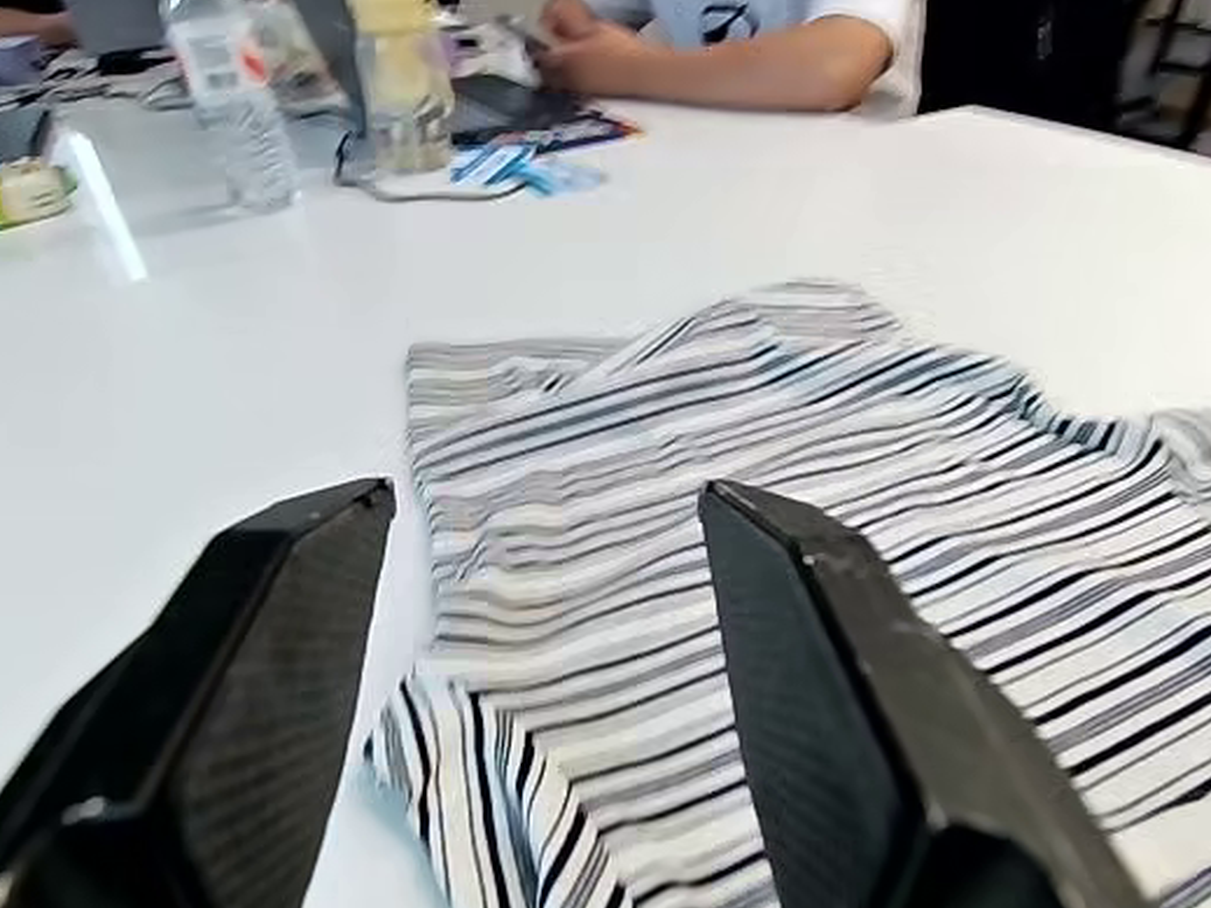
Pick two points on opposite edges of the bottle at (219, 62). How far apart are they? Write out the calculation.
Real size ≈ 6.2 cm
Opposite edges: (185, 76), (257, 49)
Size in pixels = √((257 − 185)² + (76 − 49)²) = 77 px
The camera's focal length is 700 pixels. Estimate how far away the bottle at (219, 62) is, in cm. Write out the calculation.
Distance from the camera = focal length × real size ÷ size in pixels = 700 × 6.2 ÷ 77 = 56.4 cm
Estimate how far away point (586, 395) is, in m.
0.39
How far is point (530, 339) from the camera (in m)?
0.44
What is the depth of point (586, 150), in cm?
75.8
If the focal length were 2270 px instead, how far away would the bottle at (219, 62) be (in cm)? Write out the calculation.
Distance from the camera = focal length × real size ÷ size in pixels = 2270 × 6.2 ÷ 77 = 182.8 cm
